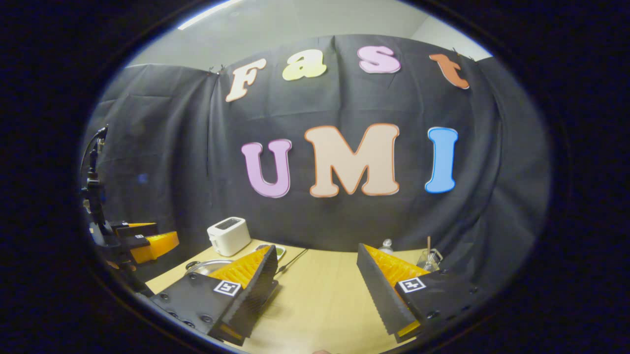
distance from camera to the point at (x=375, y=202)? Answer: Roughly 623 mm.
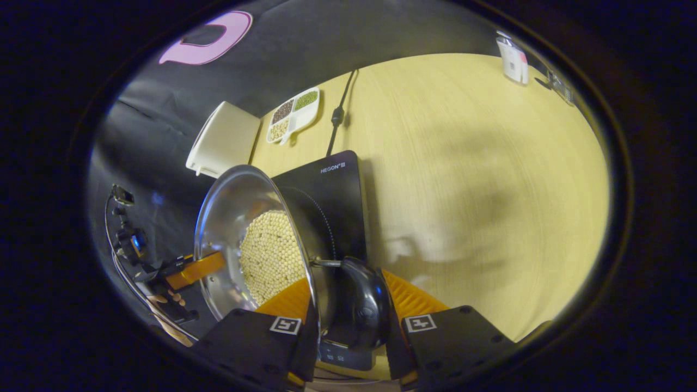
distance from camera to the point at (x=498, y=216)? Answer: Roughly 151 mm.
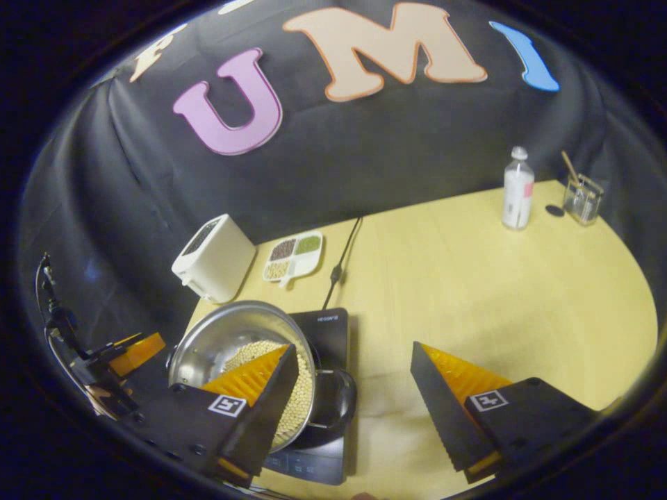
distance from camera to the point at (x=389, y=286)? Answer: Roughly 396 mm.
